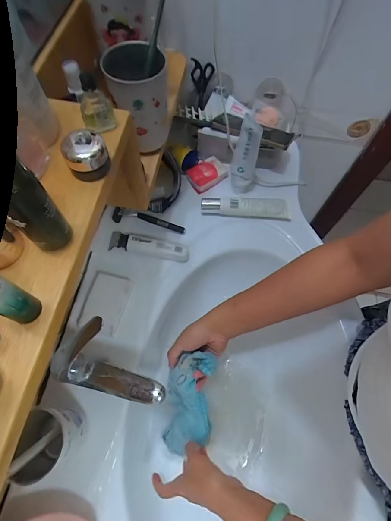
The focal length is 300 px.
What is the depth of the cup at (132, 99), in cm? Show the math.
Edges: (121, 42), (159, 149)
Real span ≈ 15.0 cm
Span in the image = √((159 - 121)² + (149 - 42)²) = 114 px
Distance = focal length · real span / span in the image = 300 · 15.0 / 114 = 39.5 cm
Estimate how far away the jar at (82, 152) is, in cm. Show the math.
Edges: (85, 128), (85, 181)
Real span ≈ 4.4 cm
Span in the image = 181 - 128 = 53 px
Distance = focal length · real span / span in the image = 300 · 4.4 / 53 = 24.9 cm
